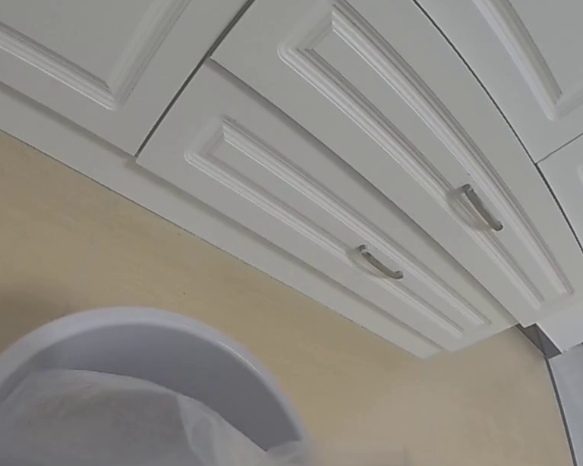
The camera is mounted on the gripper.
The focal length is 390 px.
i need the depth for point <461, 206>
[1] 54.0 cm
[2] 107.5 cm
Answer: 1
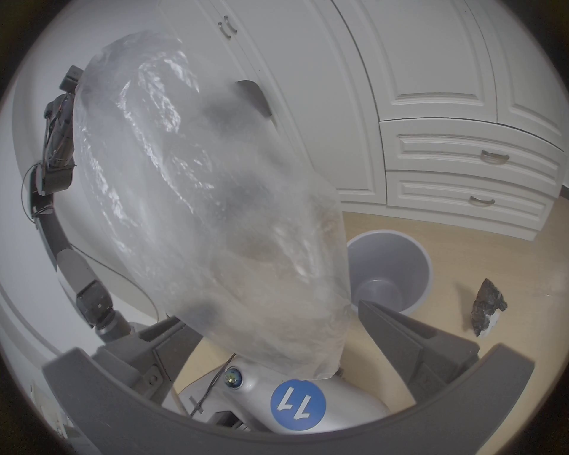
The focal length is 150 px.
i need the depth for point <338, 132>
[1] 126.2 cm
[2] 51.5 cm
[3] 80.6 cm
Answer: 2
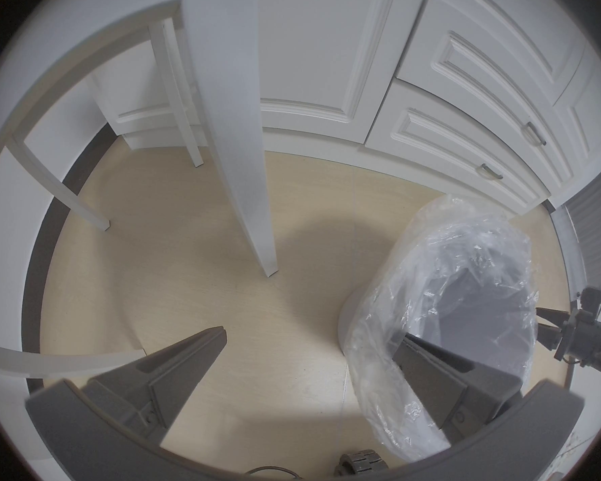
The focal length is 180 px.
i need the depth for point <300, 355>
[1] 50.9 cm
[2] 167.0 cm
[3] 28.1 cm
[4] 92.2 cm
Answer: 3
